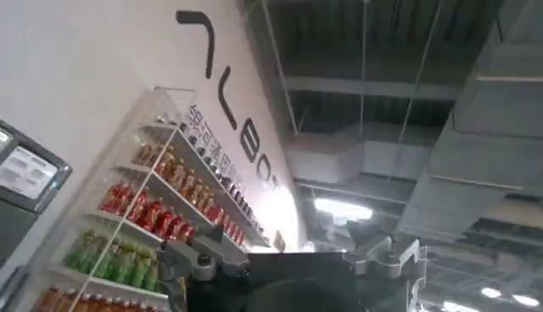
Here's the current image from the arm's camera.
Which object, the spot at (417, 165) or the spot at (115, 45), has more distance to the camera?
the spot at (417, 165)
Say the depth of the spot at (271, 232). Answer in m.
5.22 m
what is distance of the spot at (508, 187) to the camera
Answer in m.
3.45 m
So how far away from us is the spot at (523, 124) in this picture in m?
2.56 m
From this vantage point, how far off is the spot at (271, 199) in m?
4.99 m
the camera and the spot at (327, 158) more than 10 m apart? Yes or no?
no
